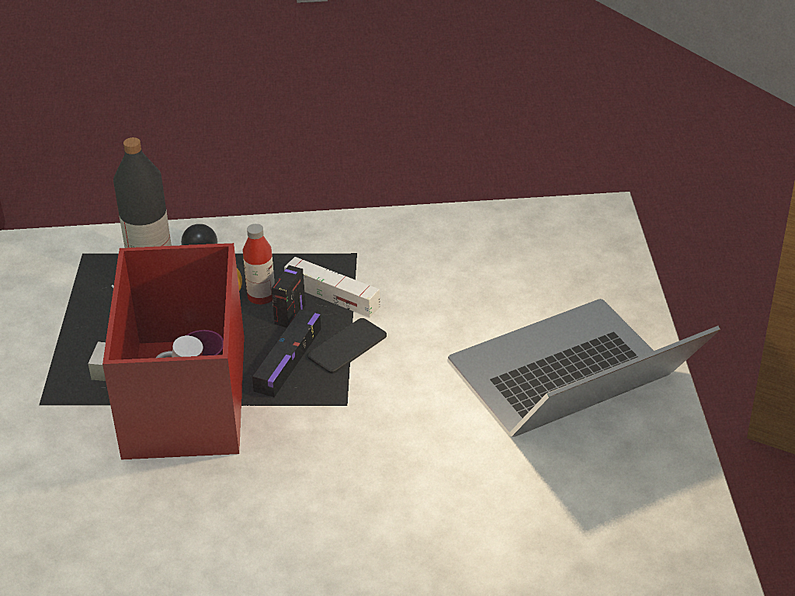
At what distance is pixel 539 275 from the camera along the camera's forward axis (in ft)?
9.606

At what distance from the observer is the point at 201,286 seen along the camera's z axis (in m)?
2.713

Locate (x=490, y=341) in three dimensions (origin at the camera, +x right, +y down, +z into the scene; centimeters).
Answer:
(16.9, 7.9, 276.9)

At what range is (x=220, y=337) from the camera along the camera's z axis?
2687mm

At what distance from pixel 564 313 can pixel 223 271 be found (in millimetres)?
638

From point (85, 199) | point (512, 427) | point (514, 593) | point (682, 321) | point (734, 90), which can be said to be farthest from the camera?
point (734, 90)

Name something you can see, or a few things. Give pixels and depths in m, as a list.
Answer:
- laptop (564,360): 2.724 m
- bottle (258,265): 2.815 m

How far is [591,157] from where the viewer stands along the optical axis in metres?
4.510

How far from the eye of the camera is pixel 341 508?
2.480 meters

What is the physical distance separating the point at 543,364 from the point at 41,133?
244.2 centimetres

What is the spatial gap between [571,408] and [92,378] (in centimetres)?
85.4

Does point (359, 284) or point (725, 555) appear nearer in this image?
point (725, 555)

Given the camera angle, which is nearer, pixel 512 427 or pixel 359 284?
pixel 512 427

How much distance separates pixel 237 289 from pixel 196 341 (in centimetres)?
15.0

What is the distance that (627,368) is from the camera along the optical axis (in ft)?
8.109

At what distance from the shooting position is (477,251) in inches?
117.65

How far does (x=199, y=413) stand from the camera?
2.510 metres

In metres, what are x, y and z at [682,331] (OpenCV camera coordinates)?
(0.734, 0.087, 3.908)
